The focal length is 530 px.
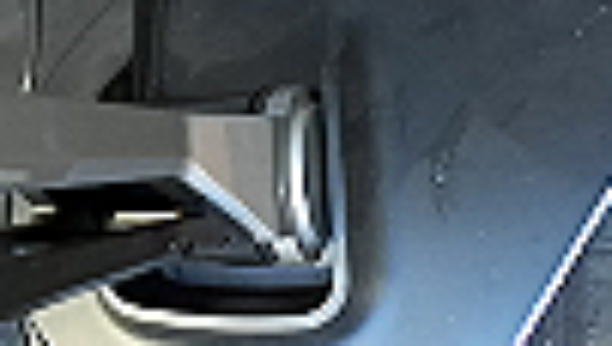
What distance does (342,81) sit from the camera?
42.3cm

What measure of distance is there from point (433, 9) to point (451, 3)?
0.045ft

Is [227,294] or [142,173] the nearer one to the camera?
[142,173]

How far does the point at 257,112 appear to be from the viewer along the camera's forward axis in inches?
13.91

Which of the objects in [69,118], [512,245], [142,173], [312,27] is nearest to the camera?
[69,118]

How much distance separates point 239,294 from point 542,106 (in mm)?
284

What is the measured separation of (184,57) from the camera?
0.50 meters

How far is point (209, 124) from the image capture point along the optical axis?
0.28 meters

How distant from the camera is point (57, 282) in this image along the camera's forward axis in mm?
193

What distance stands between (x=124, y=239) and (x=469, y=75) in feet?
0.91

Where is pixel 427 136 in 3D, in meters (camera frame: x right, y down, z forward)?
(0.090, -0.027, 0.402)

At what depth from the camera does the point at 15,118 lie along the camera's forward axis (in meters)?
0.17

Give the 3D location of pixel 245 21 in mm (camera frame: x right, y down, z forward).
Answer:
(-57, -141, 487)

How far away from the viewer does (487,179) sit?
1.271 feet

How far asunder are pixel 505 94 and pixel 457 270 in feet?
0.43

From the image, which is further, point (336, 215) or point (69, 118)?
point (336, 215)

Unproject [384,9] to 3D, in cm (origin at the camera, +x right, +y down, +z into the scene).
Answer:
(6.2, -13.0, 41.9)

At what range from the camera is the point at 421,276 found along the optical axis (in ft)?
1.30

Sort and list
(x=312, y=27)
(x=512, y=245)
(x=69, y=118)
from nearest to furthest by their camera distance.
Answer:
(x=69, y=118) → (x=512, y=245) → (x=312, y=27)

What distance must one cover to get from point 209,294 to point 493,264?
238mm

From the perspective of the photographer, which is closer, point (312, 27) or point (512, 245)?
point (512, 245)

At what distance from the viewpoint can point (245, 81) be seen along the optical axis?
1.562 ft

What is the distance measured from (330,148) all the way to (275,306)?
0.14 meters
